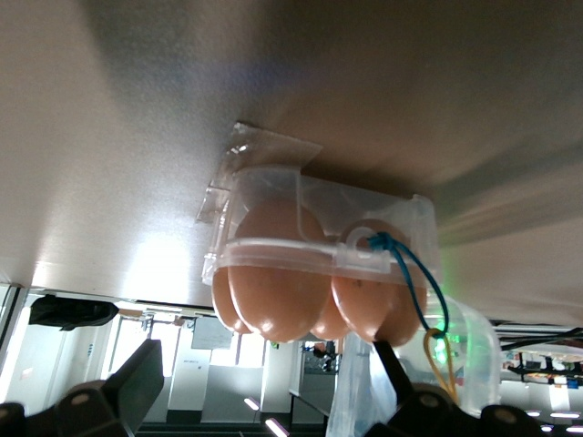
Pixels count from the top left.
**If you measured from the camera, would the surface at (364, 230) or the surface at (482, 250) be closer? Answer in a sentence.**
From the camera's viewpoint, the closer of the surface at (364, 230) and the surface at (482, 250) is the surface at (364, 230).

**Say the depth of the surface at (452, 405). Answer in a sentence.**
The distance between the lens and the surface at (452, 405) is 10.3 cm.

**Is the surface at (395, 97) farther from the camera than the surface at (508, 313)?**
No

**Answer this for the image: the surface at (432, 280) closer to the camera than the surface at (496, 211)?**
Yes

